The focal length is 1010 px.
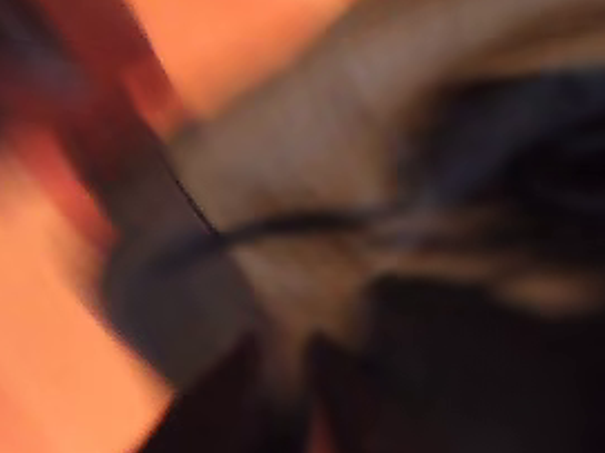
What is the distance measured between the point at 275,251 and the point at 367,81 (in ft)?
0.149

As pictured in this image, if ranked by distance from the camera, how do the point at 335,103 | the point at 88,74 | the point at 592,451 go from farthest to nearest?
the point at 88,74 → the point at 335,103 → the point at 592,451

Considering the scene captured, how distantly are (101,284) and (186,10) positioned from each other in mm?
73

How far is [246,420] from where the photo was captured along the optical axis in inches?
4.13

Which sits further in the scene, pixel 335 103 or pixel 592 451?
pixel 335 103

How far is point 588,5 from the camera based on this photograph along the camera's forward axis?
19.6 cm

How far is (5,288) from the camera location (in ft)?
0.908

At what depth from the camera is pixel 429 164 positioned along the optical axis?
0.704 feet

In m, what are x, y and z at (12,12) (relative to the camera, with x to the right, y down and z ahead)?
(-0.062, -0.046, 0.211)

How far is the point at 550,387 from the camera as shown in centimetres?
19.9

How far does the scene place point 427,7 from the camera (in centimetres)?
21.4

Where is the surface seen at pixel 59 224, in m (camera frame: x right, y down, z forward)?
(-0.065, -0.001, 0.271)

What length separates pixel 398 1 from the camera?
0.717 feet

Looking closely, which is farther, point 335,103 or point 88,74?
point 88,74

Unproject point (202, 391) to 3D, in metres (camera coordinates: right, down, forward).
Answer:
(-0.011, 0.018, 0.112)

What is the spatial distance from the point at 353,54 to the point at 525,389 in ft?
0.258

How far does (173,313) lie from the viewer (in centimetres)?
24.5

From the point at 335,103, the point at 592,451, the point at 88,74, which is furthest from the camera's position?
the point at 88,74

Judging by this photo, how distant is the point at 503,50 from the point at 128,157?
103 millimetres

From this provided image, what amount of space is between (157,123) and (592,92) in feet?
0.364

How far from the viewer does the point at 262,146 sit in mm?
232

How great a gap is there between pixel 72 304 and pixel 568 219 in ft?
0.429
